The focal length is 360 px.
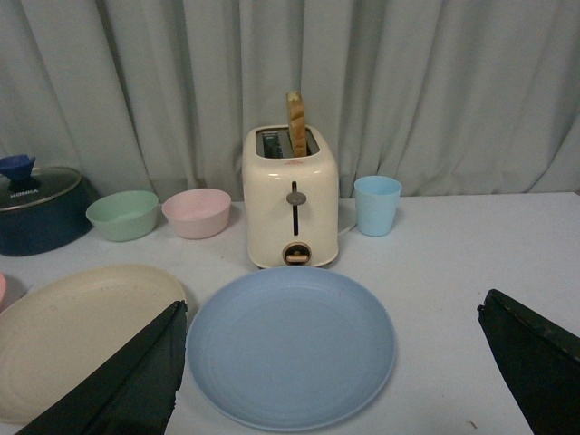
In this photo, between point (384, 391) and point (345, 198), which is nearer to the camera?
point (384, 391)

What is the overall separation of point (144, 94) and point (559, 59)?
677 mm

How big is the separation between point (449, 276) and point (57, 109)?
684mm

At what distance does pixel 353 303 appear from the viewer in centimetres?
45.0

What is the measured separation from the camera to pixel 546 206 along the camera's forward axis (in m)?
0.69

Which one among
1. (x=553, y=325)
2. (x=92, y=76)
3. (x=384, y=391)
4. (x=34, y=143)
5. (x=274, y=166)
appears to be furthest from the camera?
(x=34, y=143)

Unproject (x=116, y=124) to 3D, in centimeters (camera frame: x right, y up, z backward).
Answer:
(-29.9, 16.8, -61.7)

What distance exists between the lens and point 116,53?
572mm

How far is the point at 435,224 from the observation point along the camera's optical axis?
634 millimetres

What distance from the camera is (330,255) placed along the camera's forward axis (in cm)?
51.8

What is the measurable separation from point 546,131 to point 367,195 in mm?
371

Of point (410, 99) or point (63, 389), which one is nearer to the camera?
point (63, 389)

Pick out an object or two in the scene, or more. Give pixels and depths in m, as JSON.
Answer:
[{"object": "beige plate", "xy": [82, 336], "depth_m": 0.423}, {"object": "toaster", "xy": [292, 208], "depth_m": 0.464}, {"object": "light blue plate", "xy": [290, 348], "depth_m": 0.402}]

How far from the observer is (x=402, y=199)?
0.72 meters

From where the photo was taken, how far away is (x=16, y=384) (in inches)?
14.42

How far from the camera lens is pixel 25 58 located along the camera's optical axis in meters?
0.56

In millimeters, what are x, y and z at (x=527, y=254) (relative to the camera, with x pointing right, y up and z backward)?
(368, -50, -555)

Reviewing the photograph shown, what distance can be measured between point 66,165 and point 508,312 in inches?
29.38
